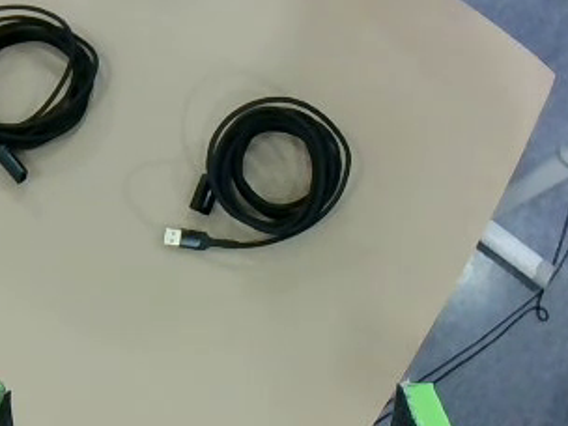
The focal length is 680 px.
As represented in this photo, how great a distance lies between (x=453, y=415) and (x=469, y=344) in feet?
0.545

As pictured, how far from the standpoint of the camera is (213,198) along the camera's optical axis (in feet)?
1.758

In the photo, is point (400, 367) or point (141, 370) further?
point (400, 367)

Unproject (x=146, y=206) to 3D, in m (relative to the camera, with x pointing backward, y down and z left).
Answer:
(-0.530, -0.005, 0.108)

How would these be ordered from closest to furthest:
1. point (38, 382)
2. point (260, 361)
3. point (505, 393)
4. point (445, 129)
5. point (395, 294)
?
point (38, 382) → point (260, 361) → point (395, 294) → point (445, 129) → point (505, 393)

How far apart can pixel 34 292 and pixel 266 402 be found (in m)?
0.199

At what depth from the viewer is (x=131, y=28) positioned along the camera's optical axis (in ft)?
1.856

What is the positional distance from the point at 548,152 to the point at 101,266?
143.3 centimetres

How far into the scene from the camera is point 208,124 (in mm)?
557

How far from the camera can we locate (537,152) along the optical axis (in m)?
1.658

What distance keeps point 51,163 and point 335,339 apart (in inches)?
10.55

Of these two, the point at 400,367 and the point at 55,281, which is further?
the point at 400,367

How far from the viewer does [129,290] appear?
51.1cm

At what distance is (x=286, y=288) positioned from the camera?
21.13 inches

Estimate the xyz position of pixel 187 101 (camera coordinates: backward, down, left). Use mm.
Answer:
(-558, -93, 79)

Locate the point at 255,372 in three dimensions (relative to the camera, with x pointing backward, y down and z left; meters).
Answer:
(-0.515, 0.123, 0.021)

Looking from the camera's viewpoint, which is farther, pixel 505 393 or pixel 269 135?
pixel 505 393

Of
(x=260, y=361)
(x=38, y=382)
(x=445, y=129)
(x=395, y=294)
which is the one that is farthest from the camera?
(x=445, y=129)

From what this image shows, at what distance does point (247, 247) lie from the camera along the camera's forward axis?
1.761 feet

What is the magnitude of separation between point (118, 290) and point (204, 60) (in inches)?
8.24

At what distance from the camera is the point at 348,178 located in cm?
55.4

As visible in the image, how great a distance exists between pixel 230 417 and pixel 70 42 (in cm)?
33.0

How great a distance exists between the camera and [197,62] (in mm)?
569
